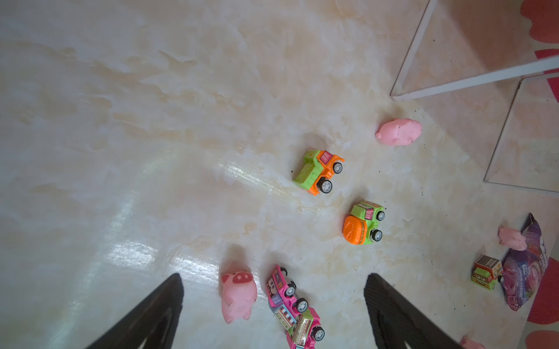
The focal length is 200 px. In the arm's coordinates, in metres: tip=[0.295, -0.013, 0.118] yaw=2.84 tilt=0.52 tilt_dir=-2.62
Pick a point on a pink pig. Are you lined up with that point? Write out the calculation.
Pink pig: at (239, 285)
Where the gripper would land: (234, 214)
Error right in the picture ~ -0.001 m
Error up in the picture ~ -0.053 m
Picture right, in the arm's axes = (cos(yaw), sin(yaw)) = (cos(2.84), sin(2.84)) = (-0.955, 0.297)
Picture up, in the arm's axes = (-sin(yaw), cos(yaw)) = (-0.297, -0.955)
Move = error right * picture right + error up * picture up = -0.001 * (-0.955, 0.297) + (-0.053) * (-0.297, -0.955) = (0.017, 0.050) m
Goal = tip + move = (0.295, -0.013) + (0.017, 0.050) = (0.312, 0.037) m
Length of the move = sqrt(0.017**2 + 0.050**2) = 0.053 m
Lined up (within 0.02 m)? 0.053 >= 0.02, so no
